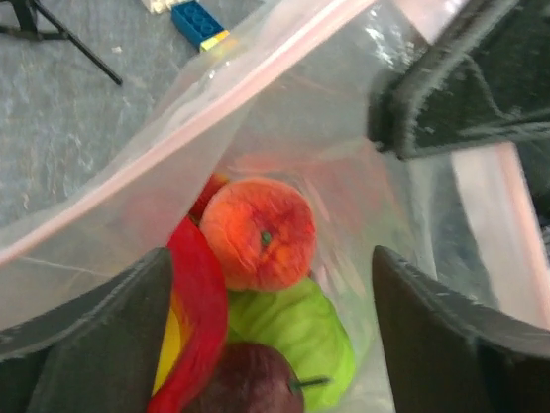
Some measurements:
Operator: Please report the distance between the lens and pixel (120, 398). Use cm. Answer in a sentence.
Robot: From where the picture was taken, pixel (120, 398) is about 10.2 cm away.
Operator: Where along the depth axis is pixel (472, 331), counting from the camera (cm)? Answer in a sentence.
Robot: Relative to the camera, pixel (472, 331) sits at a depth of 7.8 cm.
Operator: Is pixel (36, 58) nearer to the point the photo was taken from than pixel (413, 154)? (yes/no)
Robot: no
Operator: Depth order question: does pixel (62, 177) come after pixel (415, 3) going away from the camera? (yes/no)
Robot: yes
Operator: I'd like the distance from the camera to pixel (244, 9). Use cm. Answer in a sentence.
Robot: Judging by eye, pixel (244, 9) is 53.1 cm from the camera.
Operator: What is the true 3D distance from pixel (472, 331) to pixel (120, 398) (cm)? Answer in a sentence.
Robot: In the real scene, pixel (472, 331) and pixel (120, 398) are separated by 8.1 cm, point to point.
